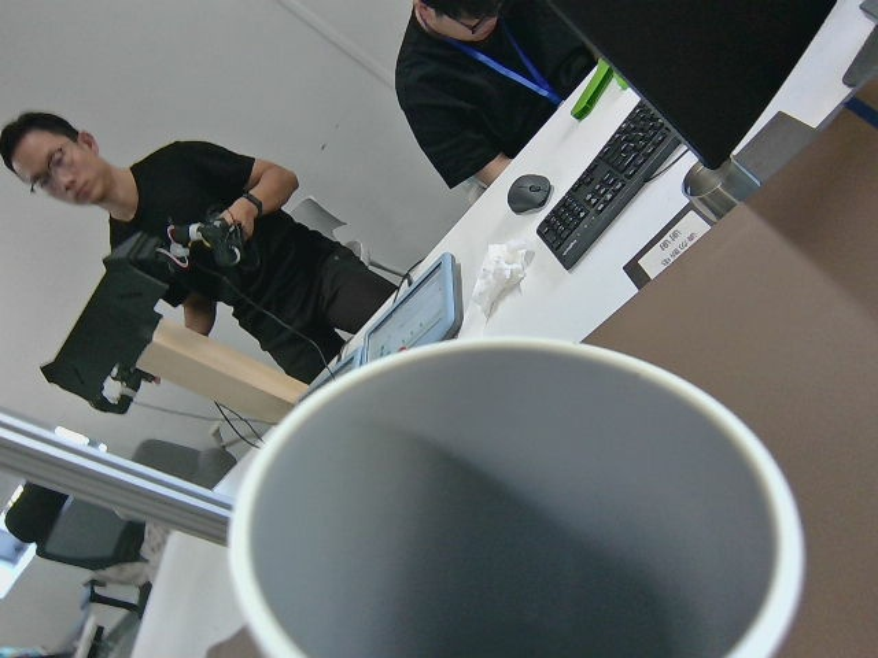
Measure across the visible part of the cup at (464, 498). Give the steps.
Real span: about 8.2 cm
Endpoints: (238, 498), (793, 498)
Apparent span = 793 - 238 = 555 px
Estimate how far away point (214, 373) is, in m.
1.475
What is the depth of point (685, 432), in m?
0.114
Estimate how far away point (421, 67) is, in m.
1.390
